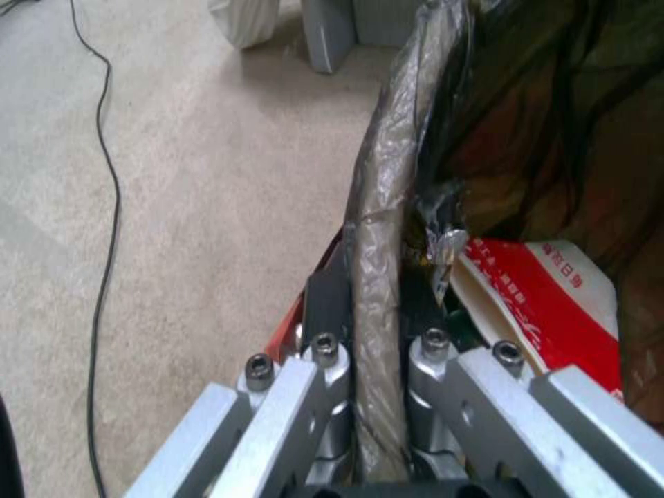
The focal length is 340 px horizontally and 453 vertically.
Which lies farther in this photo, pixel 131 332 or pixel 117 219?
pixel 117 219

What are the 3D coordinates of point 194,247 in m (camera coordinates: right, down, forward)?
(-0.190, -0.007, 0.469)

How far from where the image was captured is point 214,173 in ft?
1.756

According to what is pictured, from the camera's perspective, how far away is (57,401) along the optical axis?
0.389 m

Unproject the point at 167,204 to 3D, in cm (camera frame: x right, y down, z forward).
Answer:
(-25.2, -5.7, 51.6)

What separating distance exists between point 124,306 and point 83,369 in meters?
0.071

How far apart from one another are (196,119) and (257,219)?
0.775ft

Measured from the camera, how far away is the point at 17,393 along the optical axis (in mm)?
400

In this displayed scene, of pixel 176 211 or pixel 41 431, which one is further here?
pixel 176 211

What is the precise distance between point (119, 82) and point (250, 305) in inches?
21.69

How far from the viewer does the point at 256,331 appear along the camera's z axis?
15.85 inches

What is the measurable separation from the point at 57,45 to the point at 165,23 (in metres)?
0.292

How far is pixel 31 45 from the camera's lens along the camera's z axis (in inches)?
33.57

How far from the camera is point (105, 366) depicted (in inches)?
15.83

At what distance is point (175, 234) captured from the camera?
0.484 m

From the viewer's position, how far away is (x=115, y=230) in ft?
1.651

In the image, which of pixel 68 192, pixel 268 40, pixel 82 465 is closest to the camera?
pixel 82 465

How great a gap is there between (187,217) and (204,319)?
14.1 cm

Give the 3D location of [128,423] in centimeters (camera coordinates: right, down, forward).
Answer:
(-22.3, 14.1, 36.7)

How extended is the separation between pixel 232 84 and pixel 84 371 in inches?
17.26

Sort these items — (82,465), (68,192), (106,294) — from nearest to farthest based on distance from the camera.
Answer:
1. (82,465)
2. (106,294)
3. (68,192)

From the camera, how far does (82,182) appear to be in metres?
0.567

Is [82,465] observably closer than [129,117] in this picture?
Yes
